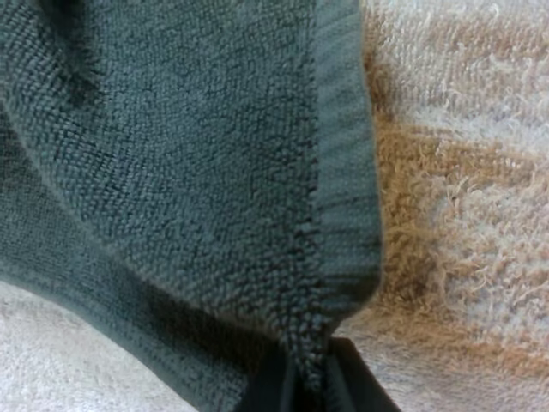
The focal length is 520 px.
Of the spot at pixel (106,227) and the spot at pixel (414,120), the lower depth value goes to the spot at pixel (106,227).
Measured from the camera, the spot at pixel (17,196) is 17.7 cm away.
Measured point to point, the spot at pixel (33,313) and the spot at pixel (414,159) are 16.3 cm apart.
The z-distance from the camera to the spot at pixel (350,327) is 19.9 cm.
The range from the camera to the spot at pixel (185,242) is 15.2 cm.
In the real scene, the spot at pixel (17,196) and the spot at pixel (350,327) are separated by 12.7 cm, point to point.
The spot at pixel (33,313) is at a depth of 21.4 cm.
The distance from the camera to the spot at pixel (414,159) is 19.2 cm.
